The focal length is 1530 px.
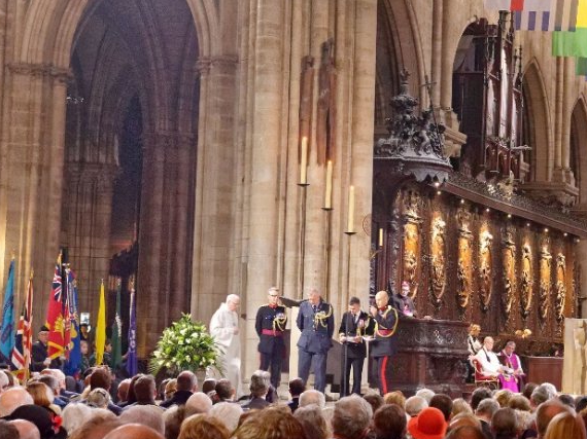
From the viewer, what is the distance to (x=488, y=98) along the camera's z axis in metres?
30.2

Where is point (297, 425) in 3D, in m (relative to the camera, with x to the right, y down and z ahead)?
(0.01, 0.63, 4.67)

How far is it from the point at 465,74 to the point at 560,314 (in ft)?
27.3

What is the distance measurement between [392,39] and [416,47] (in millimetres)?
450

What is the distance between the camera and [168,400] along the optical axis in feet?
39.7

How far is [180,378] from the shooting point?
12.0m

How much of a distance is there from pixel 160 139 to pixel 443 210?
20.3 feet

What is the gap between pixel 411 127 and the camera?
2477 centimetres

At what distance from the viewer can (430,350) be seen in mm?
22415

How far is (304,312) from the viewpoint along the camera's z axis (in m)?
19.4

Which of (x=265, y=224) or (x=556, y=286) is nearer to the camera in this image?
(x=265, y=224)

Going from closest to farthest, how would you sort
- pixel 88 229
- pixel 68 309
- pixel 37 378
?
pixel 37 378 < pixel 68 309 < pixel 88 229

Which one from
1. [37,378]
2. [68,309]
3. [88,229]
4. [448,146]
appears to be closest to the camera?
[37,378]

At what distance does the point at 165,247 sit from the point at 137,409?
23943mm

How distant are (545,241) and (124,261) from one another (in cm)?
964

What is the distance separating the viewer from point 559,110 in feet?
117

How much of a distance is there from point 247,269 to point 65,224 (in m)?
10.8

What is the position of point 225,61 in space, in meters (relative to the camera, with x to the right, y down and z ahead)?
(-1.09, -2.53, 24.41)

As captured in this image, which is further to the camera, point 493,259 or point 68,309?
point 493,259

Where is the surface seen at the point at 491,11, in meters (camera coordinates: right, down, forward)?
(4.07, -4.28, 31.20)

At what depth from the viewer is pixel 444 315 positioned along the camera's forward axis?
28.5 metres

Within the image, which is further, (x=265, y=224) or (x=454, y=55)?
(x=454, y=55)

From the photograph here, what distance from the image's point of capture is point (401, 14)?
26.7 meters
